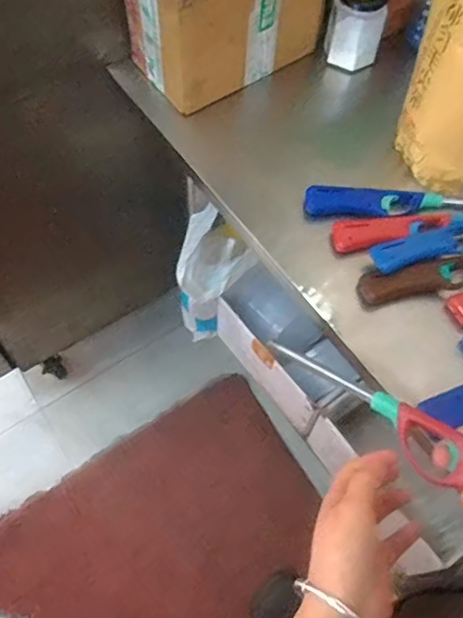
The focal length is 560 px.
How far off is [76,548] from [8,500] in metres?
0.194

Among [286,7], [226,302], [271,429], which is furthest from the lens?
[271,429]

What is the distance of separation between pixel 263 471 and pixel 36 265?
0.658 metres

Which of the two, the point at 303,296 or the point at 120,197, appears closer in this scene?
the point at 303,296

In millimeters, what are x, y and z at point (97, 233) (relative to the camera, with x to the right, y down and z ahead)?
(-265, -150, 1100)

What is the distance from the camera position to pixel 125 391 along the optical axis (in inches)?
54.52

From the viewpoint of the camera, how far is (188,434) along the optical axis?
125.2 cm

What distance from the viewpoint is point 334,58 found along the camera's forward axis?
0.750 meters

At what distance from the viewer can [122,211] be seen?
3.671ft

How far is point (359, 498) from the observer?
37.7 centimetres

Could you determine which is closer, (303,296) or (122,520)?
(303,296)

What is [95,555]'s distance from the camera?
3.815ft

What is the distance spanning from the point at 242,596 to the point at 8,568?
463 mm

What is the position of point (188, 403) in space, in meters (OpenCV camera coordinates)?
(-0.096, 0.211, 1.270)

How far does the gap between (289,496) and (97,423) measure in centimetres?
47.8

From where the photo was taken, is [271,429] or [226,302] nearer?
[226,302]

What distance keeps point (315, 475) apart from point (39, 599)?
2.002 feet

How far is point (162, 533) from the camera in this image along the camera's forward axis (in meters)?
1.193

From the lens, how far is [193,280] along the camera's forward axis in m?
0.955

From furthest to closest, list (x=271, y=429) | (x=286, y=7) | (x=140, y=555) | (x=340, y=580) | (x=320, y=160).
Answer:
(x=271, y=429) → (x=140, y=555) → (x=320, y=160) → (x=286, y=7) → (x=340, y=580)

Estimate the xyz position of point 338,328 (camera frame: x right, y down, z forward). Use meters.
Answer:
(0.116, 0.021, 0.611)

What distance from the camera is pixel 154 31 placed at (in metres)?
0.646

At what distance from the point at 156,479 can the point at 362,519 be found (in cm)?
91.0
